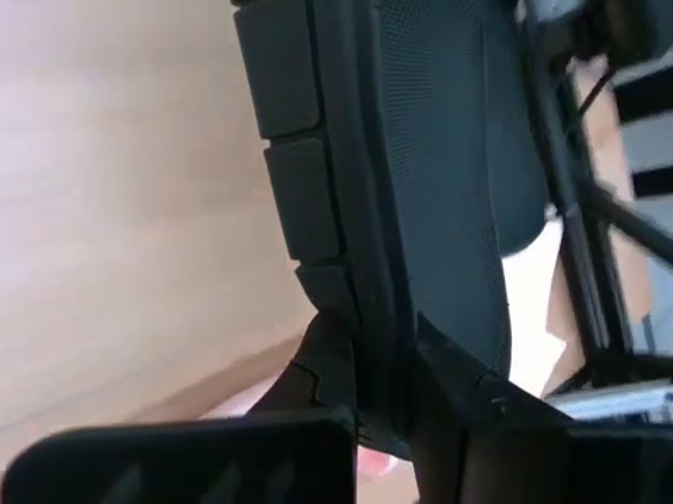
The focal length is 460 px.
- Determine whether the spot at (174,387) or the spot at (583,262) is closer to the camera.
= spot at (174,387)
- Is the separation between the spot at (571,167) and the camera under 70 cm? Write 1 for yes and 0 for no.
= 1
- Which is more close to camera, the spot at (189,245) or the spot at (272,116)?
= spot at (272,116)
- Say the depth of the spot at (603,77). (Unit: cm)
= 53.6
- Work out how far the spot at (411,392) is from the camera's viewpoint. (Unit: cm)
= 8.4
